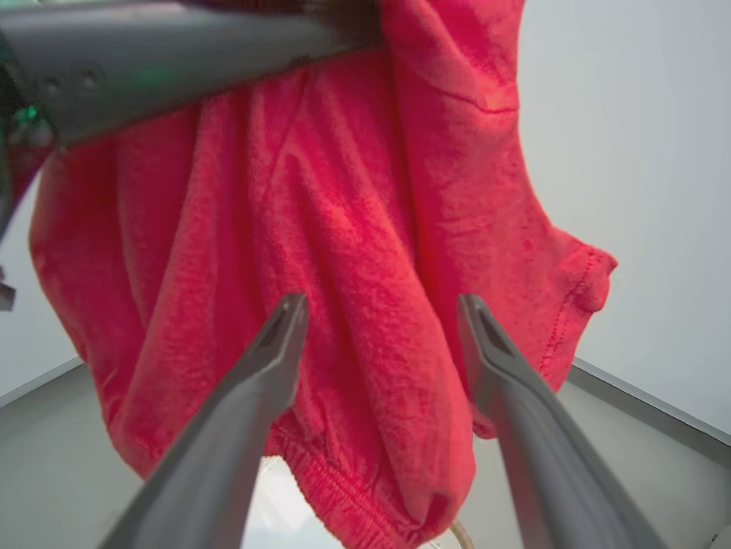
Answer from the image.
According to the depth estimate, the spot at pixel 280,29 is nine centimetres from the camera.
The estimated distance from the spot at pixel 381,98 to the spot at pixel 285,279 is six centimetres.
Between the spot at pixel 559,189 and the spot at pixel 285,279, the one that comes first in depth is the spot at pixel 285,279.
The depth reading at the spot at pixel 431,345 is eleven centimetres.
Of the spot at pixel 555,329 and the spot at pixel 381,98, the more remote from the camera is the spot at pixel 555,329.
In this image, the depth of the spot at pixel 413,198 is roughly twelve centimetres.
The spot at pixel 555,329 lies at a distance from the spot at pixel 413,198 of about nine centimetres.
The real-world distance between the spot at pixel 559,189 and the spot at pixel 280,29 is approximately fifty-eight centimetres.
